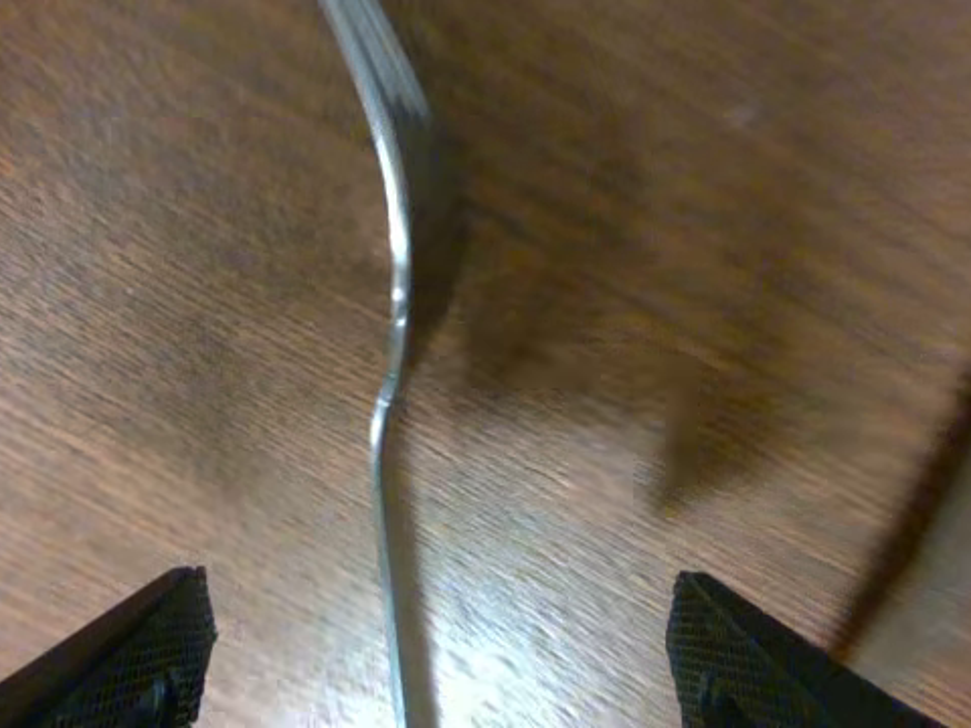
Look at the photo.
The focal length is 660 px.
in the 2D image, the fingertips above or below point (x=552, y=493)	Below.
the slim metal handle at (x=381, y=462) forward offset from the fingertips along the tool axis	2.2 centimetres.
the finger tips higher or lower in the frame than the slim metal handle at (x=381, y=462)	Lower.
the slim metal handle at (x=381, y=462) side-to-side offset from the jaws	0.9 centimetres to the left.
